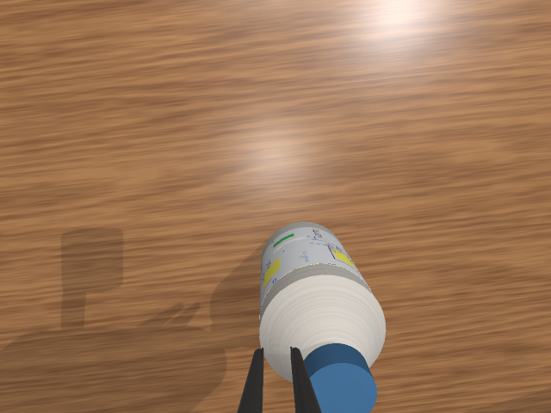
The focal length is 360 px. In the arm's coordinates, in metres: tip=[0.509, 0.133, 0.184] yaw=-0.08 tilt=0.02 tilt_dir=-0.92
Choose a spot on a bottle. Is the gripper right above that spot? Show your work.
Bottle: at (320, 316)
Spot straight below the gripper: (270, 231)
Error right in the picture ≈ 0.020 m
Error up in the picture ≈ -0.005 m
Picture right, in the arm's axes = (cos(yaw), sin(yaw)) = (cos(-0.08), sin(-0.08)) = (0.997, -0.080)
Picture up, in the arm's axes = (-sin(yaw), cos(yaw)) = (0.080, 0.997)
Move = error right × picture right + error up × picture up = 0.020 × (0.997, -0.080) + (-0.005) × (0.080, 0.997) = (0.020, -0.007) m
Target = tip + move = (0.509, 0.133) + (0.020, -0.007) = (0.529, 0.126) m
Length of the move = √(0.020² + (-0.007)²) = 0.021 m
Lined up (within 0.02 m)? 0.021 ≥ 0.02, so no
